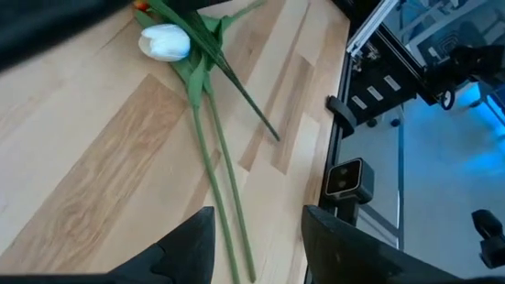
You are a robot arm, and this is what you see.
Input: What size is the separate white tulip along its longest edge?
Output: 46 mm.
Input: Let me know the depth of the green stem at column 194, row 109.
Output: 290 mm.
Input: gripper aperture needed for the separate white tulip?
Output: 31 mm.
